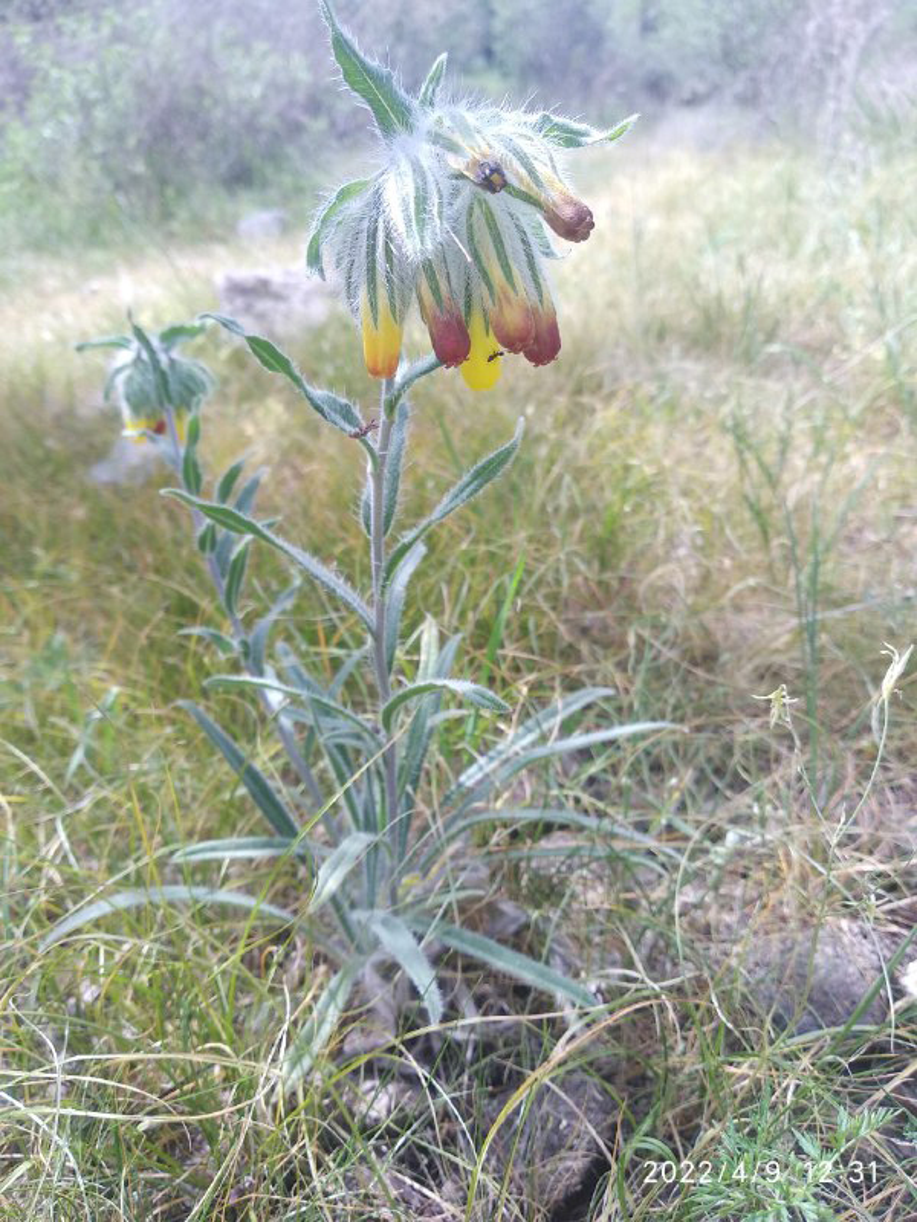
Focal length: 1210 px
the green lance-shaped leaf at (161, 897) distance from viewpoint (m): 0.36
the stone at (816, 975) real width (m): 0.04
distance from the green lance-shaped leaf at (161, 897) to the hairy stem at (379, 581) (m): 0.12
